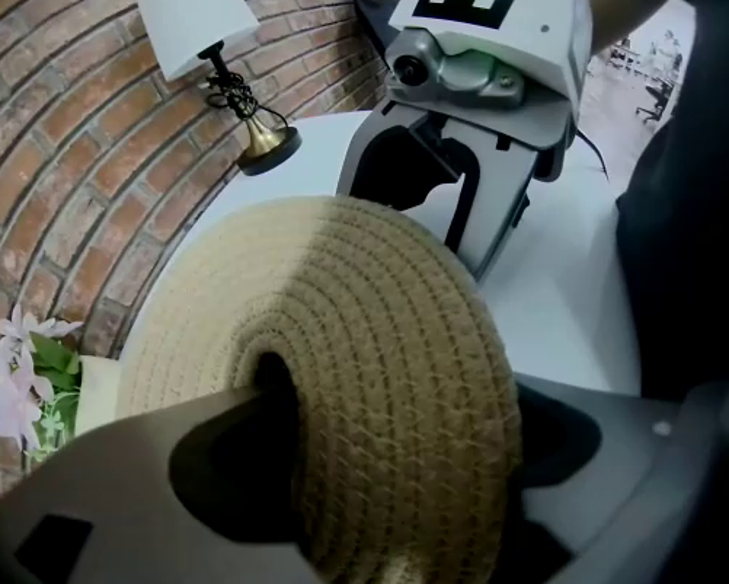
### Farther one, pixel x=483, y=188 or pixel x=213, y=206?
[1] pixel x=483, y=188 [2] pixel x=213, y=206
[2] pixel x=213, y=206

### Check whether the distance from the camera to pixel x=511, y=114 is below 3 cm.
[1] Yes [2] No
[2] No

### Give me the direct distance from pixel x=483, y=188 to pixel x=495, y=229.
2 cm

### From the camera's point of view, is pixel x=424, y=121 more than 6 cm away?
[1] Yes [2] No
[1] Yes

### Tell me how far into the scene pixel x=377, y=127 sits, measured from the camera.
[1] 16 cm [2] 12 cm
[2] 12 cm

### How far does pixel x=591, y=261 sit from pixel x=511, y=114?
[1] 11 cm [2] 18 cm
[2] 18 cm

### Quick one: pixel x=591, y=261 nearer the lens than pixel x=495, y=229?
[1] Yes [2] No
[2] No

